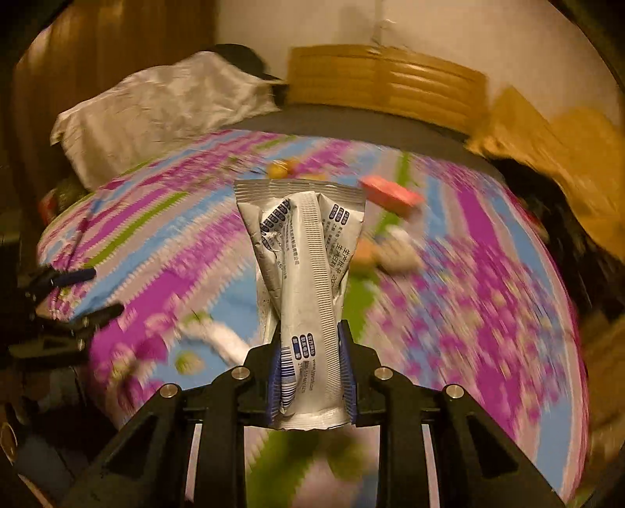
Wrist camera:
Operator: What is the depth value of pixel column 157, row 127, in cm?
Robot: The depth is 98.7 centimeters.
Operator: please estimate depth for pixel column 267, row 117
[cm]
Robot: Maybe 121.5 centimeters.
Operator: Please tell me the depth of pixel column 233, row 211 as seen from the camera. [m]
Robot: Roughly 0.434 meters.
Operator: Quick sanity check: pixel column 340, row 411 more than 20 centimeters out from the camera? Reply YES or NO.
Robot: NO
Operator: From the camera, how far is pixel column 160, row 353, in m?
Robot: Depth: 0.221 meters.
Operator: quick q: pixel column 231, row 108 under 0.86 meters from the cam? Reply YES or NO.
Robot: NO
